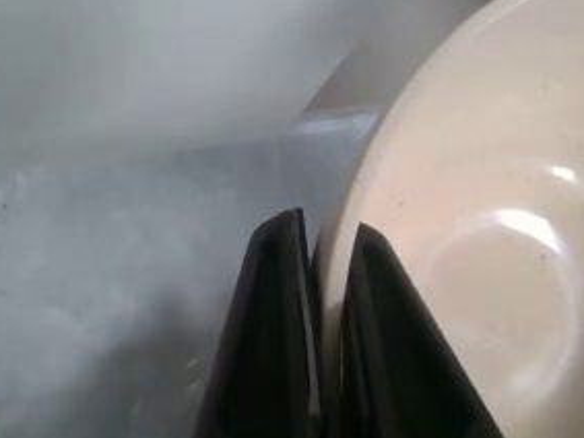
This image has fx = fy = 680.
Is the gap between the camera and the spot at pixel [578, 143] smaller than 9 centimetres? Reply YES or NO. -> NO
Would you say the spot at pixel [108, 182] or the spot at pixel [434, 226] is farther from the camera? Reply in plain English. -> My answer is the spot at pixel [108, 182].
Estimate the distance from the camera to the spot at pixel [139, 236]. (Unit: cm) Reply in plain English. -> Estimated at 72.2 centimetres.
